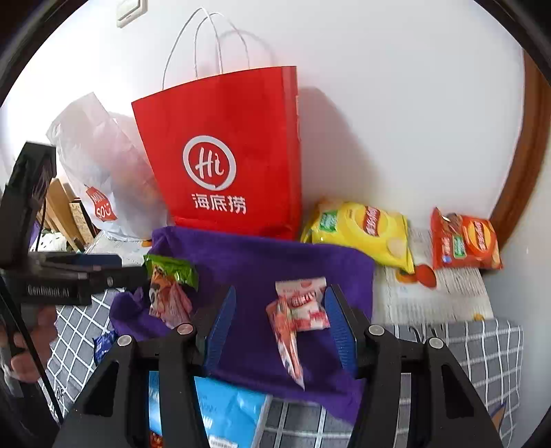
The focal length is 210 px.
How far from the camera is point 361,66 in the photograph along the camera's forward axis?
222 millimetres

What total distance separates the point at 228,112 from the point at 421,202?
1.220 ft

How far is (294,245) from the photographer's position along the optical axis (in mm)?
313

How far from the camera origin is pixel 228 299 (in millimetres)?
99

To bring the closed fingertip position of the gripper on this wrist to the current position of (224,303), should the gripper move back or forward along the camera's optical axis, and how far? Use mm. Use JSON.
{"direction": "back", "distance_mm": 36}

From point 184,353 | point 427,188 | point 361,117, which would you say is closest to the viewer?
point 184,353

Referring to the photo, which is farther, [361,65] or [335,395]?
[361,65]

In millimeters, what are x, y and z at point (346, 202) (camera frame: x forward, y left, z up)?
(361, -118, 56)

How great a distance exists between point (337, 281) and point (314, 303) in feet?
0.18

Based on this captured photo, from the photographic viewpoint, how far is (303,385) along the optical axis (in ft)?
0.54

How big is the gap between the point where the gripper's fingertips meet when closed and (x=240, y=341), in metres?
0.15

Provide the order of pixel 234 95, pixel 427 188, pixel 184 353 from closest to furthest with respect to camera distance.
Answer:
pixel 184 353 < pixel 234 95 < pixel 427 188

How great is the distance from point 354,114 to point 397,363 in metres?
0.33

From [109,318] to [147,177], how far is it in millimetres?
258

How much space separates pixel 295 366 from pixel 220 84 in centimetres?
29.9

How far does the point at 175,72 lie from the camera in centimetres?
25.8

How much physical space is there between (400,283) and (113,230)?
0.56 meters

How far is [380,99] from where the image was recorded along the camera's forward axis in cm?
25.0

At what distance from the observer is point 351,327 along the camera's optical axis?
0.248 feet

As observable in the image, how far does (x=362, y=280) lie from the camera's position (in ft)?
0.83

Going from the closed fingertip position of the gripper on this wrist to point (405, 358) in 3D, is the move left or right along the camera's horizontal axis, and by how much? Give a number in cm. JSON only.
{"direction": "right", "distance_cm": 4.4}

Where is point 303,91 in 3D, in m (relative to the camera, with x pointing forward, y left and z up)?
(0.271, -0.036, 0.218)

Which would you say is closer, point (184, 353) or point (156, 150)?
point (184, 353)

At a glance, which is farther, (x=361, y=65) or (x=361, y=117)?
(x=361, y=117)

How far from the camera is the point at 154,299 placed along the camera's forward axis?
22.3cm

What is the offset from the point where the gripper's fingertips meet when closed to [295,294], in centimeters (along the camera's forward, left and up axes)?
(13.6, -1.9, -4.1)

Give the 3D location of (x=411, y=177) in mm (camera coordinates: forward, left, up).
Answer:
(322, -238, 103)
